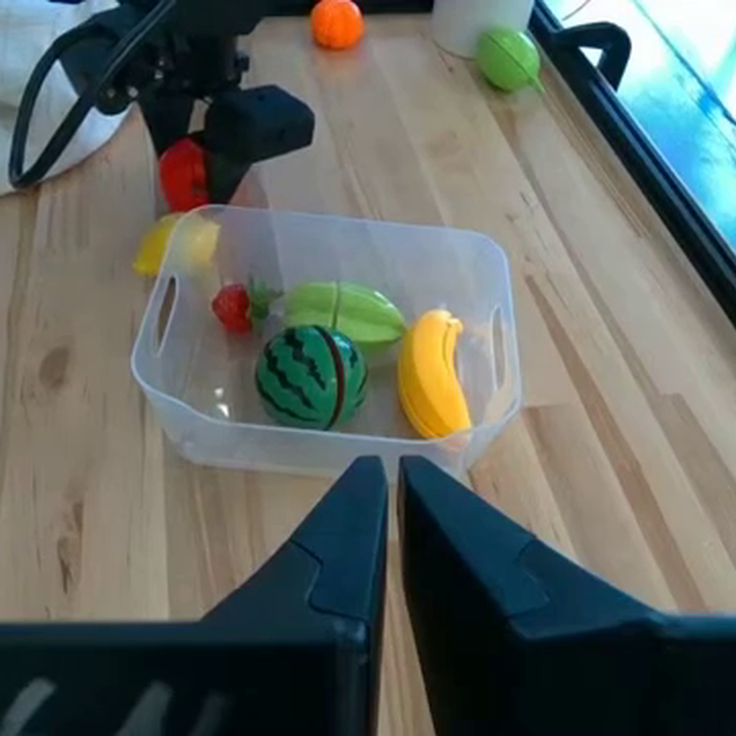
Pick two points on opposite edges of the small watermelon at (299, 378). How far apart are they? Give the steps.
Real span ≈ 6.5 cm
Endpoints: (256, 378), (366, 378)
Span in the image = 366 − 256 = 110 px
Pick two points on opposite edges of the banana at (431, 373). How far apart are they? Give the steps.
Real span ≈ 3.6 cm
Endpoints: (396, 378), (457, 371)
Span in the image = √((457 − 396)² + (378 − 371)²) = 61 px
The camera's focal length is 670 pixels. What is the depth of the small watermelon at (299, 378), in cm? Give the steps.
Distance = focal length × real span ÷ span in the image = 670 × 6.5 ÷ 110 = 39.6 cm
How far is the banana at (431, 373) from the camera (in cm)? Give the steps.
Distance = focal length × real span ÷ span in the image = 670 × 3.6 ÷ 61 = 39.5 cm
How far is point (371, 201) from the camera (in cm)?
55.2
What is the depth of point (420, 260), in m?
0.435
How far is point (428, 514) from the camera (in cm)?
8.4
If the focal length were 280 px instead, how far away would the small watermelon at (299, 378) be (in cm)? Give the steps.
Distance = focal length × real span ÷ span in the image = 280 × 6.5 ÷ 110 = 16.5 cm
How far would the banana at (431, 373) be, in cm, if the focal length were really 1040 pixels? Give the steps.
Distance = focal length × real span ÷ span in the image = 1040 × 3.6 ÷ 61 = 61.4 cm
